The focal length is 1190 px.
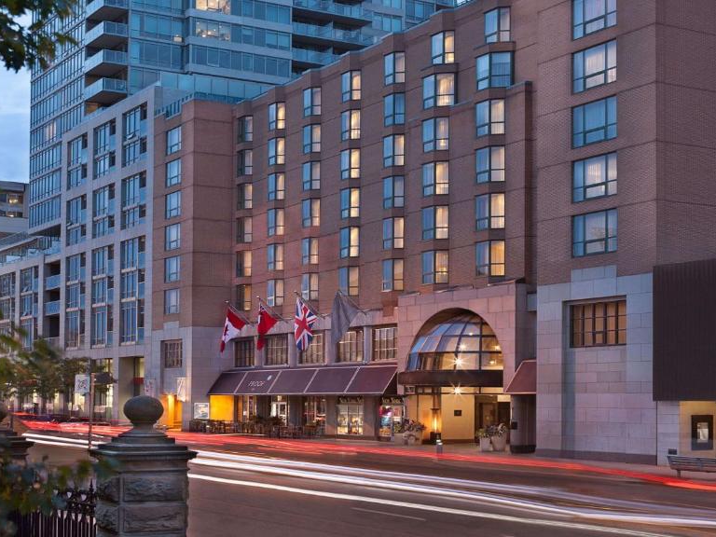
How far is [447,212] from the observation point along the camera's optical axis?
6660 cm

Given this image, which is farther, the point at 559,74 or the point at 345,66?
the point at 345,66

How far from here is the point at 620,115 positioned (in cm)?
5152

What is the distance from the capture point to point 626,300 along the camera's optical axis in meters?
50.9

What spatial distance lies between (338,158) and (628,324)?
3096 cm

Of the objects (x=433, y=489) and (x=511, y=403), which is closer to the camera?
(x=433, y=489)

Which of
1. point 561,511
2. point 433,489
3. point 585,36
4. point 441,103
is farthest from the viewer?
point 441,103

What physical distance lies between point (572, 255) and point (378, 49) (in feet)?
82.4

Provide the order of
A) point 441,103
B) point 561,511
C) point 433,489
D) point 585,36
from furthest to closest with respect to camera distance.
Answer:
1. point 441,103
2. point 585,36
3. point 433,489
4. point 561,511

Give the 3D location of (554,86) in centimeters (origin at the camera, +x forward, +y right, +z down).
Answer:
(5528, 912, -847)

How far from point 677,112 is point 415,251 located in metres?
21.6

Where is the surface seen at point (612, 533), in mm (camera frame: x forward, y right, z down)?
(23411, 5018, 5220)

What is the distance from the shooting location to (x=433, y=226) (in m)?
67.3

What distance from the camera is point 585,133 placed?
53.5 metres

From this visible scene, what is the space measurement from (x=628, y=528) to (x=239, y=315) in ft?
184

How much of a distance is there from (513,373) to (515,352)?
101cm

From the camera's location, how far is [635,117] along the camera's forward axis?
167 ft

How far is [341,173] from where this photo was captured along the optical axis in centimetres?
7662

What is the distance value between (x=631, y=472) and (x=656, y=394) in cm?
628

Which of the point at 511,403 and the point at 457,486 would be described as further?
the point at 511,403

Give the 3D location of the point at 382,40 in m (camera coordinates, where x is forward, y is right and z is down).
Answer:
(73.95, 1.54, -14.19)

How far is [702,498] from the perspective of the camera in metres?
33.6

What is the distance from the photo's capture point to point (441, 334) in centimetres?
6316
